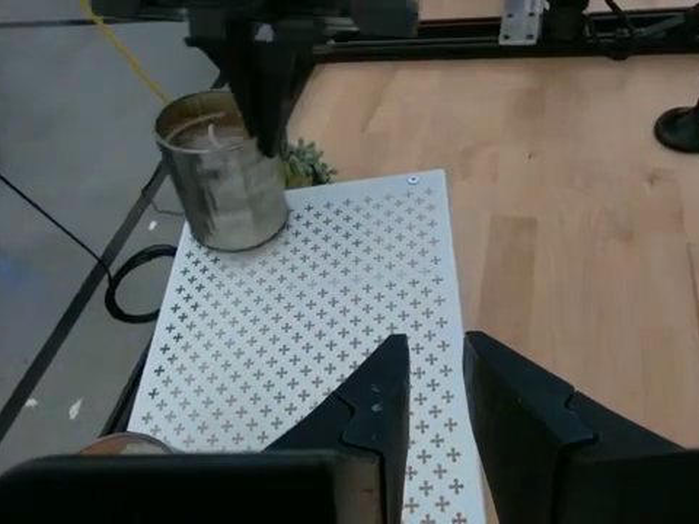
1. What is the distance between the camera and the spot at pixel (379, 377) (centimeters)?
8.1 centimeters.
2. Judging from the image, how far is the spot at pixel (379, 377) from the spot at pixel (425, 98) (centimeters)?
61.6 centimeters.
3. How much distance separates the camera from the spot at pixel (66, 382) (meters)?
1.595 meters.
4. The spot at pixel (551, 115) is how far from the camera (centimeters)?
56.8 centimeters.
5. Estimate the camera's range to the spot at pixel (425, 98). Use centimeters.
63.8 centimeters.
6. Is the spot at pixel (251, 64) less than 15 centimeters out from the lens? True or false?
False.
